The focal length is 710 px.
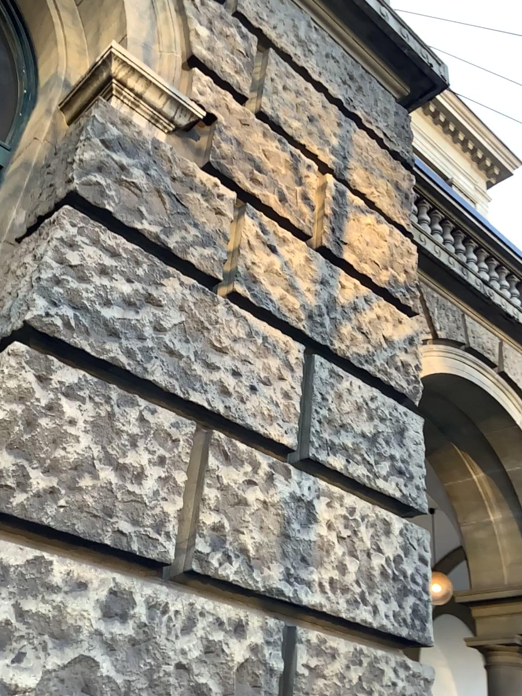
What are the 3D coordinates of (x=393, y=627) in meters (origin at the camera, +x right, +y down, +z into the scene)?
(0.48, 1.02, 2.63)

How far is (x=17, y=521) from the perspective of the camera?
181 centimetres

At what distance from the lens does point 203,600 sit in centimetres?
206

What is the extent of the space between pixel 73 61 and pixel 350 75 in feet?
5.40

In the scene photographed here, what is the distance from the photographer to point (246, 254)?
2765 mm

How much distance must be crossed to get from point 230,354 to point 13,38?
1.88 meters

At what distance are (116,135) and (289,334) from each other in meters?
0.98

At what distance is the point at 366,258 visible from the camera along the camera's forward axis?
3.35 m

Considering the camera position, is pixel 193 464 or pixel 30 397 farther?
pixel 193 464

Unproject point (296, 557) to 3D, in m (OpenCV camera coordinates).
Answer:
(0.12, 0.70, 2.39)

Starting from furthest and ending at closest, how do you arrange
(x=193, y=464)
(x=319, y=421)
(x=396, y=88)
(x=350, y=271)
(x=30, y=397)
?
(x=396, y=88) > (x=350, y=271) > (x=319, y=421) > (x=193, y=464) > (x=30, y=397)

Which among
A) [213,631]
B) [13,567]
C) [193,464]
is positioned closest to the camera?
[13,567]

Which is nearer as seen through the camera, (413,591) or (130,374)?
(130,374)

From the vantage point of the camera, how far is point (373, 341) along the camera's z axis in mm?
3145

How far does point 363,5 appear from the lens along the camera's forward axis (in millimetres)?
4000

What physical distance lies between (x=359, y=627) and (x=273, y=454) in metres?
0.68

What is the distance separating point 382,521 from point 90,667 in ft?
4.40

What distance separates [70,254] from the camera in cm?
216

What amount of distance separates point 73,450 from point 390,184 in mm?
2492

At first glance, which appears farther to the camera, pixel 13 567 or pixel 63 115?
pixel 63 115

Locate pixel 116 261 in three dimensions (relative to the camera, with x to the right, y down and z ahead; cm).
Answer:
(-46, -28, 226)

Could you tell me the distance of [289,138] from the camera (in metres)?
3.26

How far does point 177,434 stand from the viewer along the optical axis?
7.25ft
